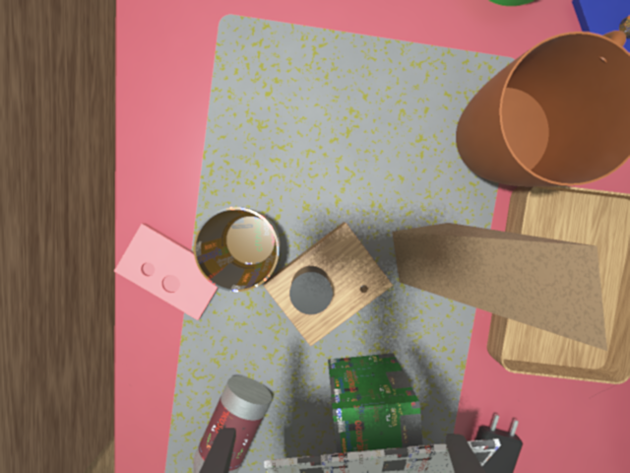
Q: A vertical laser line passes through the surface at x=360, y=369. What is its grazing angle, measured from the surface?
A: 0°
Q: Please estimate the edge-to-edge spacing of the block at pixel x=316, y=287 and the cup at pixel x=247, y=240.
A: 10 mm
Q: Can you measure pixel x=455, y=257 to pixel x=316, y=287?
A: 106 mm
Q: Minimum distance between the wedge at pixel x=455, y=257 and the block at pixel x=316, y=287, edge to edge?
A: 10 mm
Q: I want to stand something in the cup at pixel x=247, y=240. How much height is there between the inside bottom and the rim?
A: 71 mm
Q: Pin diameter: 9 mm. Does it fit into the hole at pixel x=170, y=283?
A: yes
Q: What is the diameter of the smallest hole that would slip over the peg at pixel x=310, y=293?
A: 34 mm
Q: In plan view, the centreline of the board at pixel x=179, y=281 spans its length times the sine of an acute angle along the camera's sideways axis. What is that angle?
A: 54°
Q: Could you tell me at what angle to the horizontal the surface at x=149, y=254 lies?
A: 0°
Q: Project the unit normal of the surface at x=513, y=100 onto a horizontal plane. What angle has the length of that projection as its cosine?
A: 90°
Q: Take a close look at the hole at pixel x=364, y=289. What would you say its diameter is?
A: 7 mm
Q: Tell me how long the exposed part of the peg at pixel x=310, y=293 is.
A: 33 mm
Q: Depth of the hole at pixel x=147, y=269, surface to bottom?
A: 6 mm
